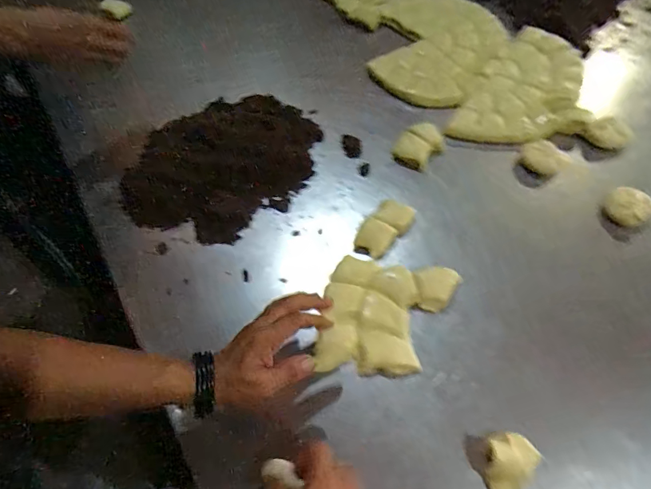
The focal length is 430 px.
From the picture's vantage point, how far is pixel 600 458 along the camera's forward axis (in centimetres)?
44.7

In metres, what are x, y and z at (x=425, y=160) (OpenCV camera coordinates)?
(0.154, -0.129, 0.667)

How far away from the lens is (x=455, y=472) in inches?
17.55

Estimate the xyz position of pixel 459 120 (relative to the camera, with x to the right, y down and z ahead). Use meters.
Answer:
(0.223, -0.206, 0.721)

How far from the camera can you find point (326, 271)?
1.885ft

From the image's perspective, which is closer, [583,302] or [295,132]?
[583,302]

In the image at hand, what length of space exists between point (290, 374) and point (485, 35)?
72.9cm

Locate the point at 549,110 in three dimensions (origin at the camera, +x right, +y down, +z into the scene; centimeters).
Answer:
(36.2, -21.7, 70.2)

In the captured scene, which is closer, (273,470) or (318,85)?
(273,470)

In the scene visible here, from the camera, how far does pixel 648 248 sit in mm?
557

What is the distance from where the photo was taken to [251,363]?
41.3 centimetres

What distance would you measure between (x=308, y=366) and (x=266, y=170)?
362mm

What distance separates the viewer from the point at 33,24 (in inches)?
22.52

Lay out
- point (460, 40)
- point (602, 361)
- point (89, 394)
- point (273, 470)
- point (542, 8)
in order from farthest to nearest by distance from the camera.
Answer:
point (542, 8)
point (460, 40)
point (602, 361)
point (273, 470)
point (89, 394)

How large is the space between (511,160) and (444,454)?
43.1 cm

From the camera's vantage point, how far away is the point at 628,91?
2.462ft

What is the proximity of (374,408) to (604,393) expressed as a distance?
0.25 metres

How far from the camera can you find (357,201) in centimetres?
64.3

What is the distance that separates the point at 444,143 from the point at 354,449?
461mm

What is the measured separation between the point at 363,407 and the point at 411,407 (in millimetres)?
53

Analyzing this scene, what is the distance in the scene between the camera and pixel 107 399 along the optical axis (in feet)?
1.28

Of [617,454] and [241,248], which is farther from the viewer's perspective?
[241,248]

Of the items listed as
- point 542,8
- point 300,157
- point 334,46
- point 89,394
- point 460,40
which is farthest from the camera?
point 542,8
